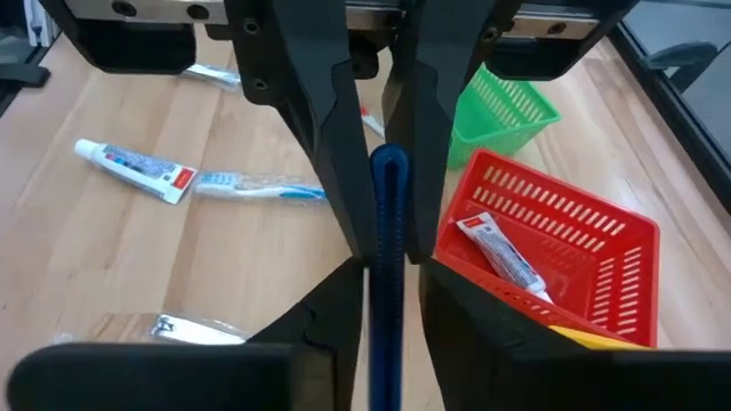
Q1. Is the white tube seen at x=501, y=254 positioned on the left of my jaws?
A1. no

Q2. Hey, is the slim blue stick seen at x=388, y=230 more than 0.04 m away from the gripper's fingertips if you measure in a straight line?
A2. no

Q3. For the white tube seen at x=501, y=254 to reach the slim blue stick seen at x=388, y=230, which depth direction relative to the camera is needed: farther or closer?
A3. closer

